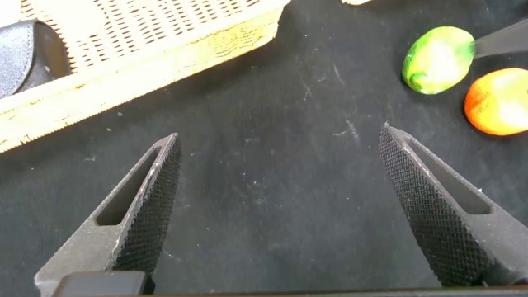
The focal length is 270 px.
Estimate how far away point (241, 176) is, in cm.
26.5
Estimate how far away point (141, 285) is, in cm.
6.1
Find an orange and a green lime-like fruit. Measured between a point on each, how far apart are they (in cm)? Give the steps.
Orange: at (496, 106), depth ~ 29.0 cm
Green lime-like fruit: at (440, 54), depth ~ 26.8 cm
Gap across the image ~ 9.0 cm
Depth gap = 29.0 - 26.8 = 2.2 cm
Distance = sqrt(gap across the image**2 + depth gap**2) = sqrt(9.0**2 + 2.2**2) = 9.3 cm
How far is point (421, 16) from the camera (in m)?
0.348
